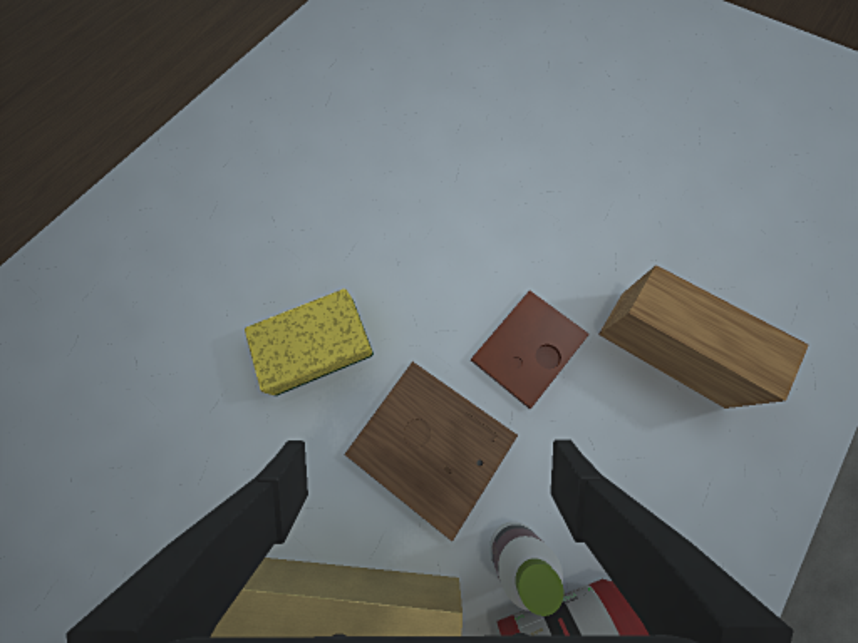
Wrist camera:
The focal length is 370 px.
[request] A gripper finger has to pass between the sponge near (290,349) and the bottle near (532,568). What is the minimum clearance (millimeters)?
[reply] 209
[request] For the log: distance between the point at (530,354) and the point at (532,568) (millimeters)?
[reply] 196
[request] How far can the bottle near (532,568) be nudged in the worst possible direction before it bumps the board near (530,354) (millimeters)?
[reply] 106
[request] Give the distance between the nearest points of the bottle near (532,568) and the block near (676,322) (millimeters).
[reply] 205
